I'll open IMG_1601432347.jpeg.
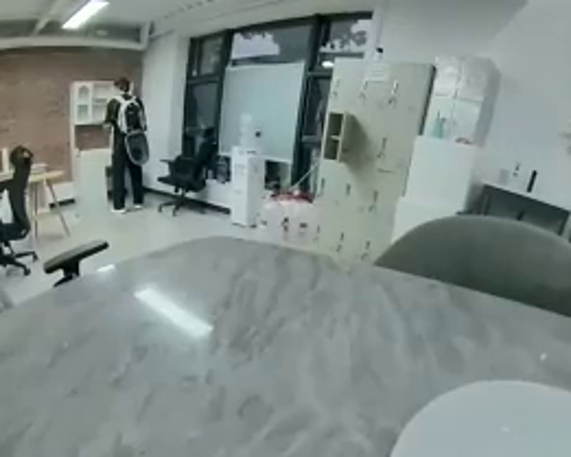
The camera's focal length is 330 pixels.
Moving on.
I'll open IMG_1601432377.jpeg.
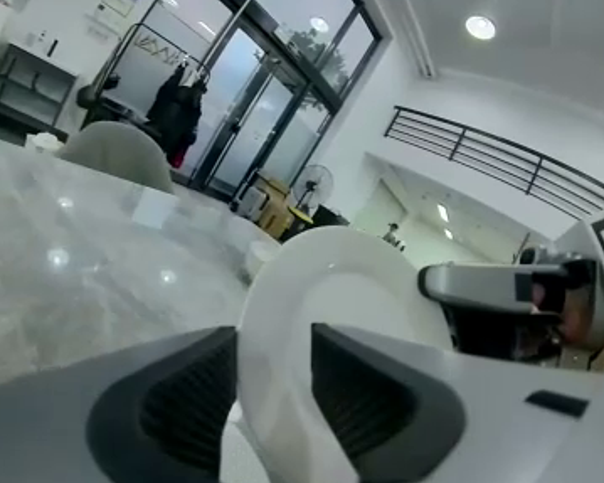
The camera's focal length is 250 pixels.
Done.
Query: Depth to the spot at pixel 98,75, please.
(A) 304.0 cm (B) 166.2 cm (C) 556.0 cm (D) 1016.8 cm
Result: B
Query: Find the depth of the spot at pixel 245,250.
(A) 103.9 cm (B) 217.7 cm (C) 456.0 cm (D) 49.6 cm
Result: D
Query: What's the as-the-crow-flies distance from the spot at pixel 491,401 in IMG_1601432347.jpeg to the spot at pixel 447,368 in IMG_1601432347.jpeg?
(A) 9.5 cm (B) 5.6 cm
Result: B
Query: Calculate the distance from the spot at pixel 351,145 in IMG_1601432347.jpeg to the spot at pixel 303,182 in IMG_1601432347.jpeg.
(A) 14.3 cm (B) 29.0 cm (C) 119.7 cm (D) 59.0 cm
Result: C
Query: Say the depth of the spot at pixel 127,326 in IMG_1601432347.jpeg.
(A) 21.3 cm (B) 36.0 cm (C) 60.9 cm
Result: A
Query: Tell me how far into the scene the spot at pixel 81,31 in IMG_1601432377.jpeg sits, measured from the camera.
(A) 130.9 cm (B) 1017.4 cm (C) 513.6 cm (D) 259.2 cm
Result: A
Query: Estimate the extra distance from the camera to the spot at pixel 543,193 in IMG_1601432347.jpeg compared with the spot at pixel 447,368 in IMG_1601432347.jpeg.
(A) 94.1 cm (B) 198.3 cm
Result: B
